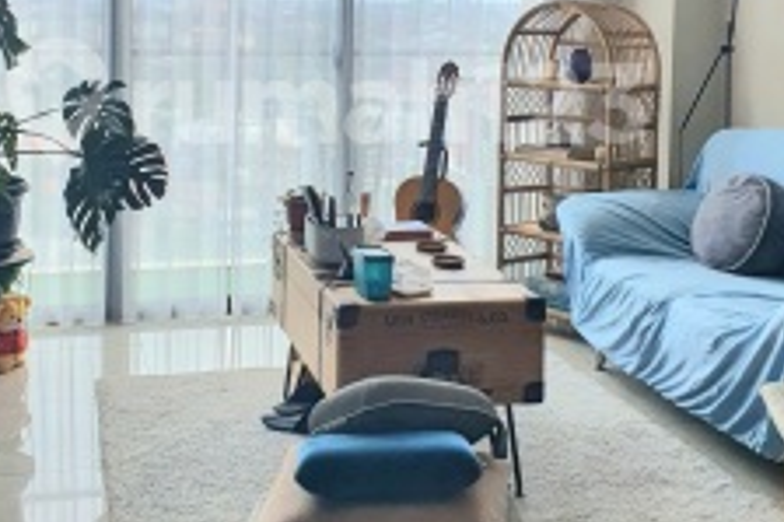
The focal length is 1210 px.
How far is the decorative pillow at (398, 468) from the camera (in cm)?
263.0
